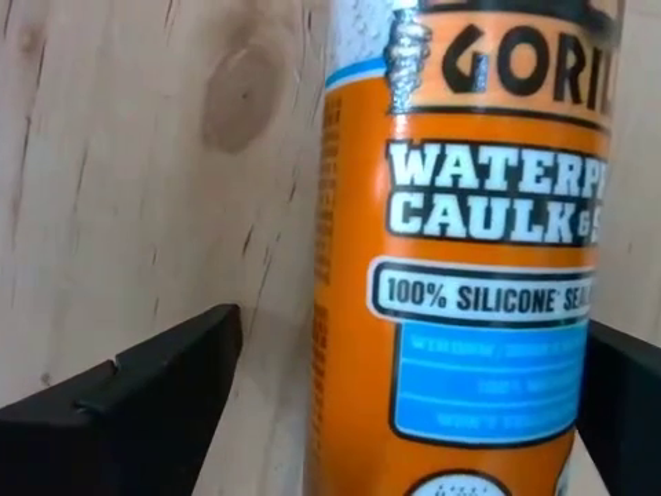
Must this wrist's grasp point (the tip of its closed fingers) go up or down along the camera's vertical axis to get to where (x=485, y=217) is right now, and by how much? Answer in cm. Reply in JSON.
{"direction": "up", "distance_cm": 2.4}

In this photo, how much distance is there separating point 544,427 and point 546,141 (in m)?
0.044

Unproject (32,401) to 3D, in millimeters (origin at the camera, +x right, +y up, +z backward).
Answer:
(-41, -21, -64)

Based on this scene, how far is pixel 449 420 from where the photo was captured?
0.214 ft

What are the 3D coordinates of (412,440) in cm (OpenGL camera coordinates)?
(1.2, -2.9, -6.7)

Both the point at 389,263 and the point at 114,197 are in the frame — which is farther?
the point at 114,197

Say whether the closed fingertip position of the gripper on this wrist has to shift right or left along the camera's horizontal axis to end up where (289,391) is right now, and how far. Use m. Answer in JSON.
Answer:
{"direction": "left", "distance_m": 0.028}

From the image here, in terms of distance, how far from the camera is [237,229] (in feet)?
0.356

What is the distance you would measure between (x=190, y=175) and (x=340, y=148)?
0.049 meters

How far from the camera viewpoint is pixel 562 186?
0.064 meters

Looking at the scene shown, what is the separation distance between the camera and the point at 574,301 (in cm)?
6.8

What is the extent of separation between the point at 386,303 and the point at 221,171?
0.193 feet

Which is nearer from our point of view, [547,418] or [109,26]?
[547,418]

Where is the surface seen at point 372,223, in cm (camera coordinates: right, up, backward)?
(0.7, 0.4, -6.8)

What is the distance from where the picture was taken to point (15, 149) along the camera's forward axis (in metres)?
0.112

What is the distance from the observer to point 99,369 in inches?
2.87

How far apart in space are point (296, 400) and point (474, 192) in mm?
73

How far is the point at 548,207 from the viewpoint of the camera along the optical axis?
6.4 centimetres

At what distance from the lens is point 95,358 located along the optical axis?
116mm

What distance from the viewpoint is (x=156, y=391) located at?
7.0cm

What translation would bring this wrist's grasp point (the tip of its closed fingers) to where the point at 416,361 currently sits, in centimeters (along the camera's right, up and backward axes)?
(-0.5, 0.3, 4.2)

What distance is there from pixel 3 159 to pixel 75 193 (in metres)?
0.019

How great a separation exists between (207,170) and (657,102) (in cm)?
10.6

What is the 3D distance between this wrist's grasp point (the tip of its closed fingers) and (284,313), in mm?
29
